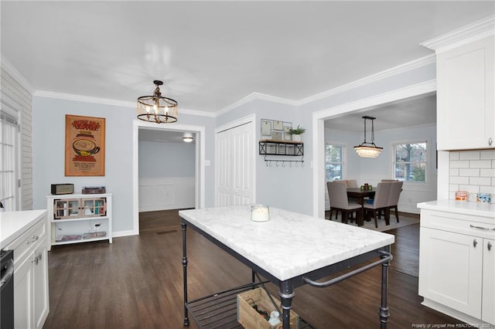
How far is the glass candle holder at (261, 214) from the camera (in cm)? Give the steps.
Opposite edges: (250, 214), (269, 214)
Physical size ≈ 13.4 cm
Size in pixels = 269 - 250 = 19 px
Focal length ≈ 260 px
Distance from the camera = focal length · physical size / size in pixels = 260 · 13.4 / 19 = 183.4 cm
